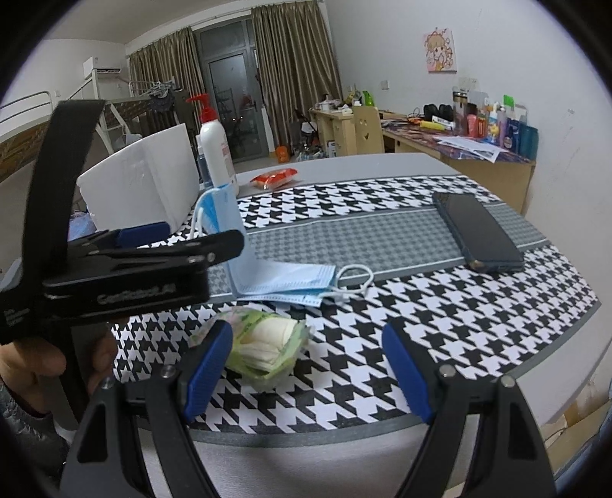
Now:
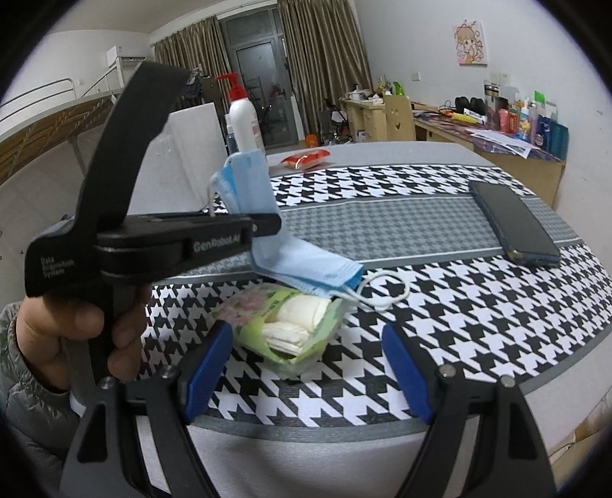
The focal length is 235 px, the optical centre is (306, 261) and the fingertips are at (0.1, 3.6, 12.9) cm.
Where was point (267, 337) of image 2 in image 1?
[243, 357]
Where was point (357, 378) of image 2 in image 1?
[326, 388]
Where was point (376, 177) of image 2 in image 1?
[342, 194]
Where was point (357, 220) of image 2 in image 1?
[322, 240]
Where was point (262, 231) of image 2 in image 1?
[221, 257]
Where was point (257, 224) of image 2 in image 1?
[213, 251]
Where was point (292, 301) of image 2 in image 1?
[263, 323]
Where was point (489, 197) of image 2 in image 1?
[451, 208]
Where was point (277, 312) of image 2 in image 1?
[250, 333]
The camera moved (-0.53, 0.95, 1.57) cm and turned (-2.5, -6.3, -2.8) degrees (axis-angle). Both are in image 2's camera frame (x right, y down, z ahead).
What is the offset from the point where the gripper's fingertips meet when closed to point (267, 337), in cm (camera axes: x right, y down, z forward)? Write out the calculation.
In image 1: (243, 357)
Lens distortion: small
Corrected for the turn = (243, 357) rotated by (2.5, 6.3, 2.8) degrees = (267, 341)
Disparity in y = 341 - 337 = 4 px, too small to triangulate
Depth ≈ 11.6 cm
Right of the camera ≈ -2.0 cm
Down from the camera ≈ 3.9 cm
From the fingertips = (right, down, depth) - fingertips = (-2.0, 3.9, 11.6) - (0.1, 3.6, 12.9) = (-2.1, 0.3, -1.3) cm
Would the fingertips close on that exact spot? maybe
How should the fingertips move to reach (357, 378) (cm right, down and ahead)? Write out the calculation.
In image 1: (326, 388)
Lens distortion: too large to triangulate
Depth ≈ 11.9 cm
Right of the camera ≈ 2.9 cm
Down from the camera ≈ 6.6 cm
From the fingertips = (right, down, depth) - fingertips = (2.9, 6.6, 11.9) - (0.1, 3.6, 12.9) = (2.8, 3.0, -1.0) cm
Would the fingertips close on that exact spot? no
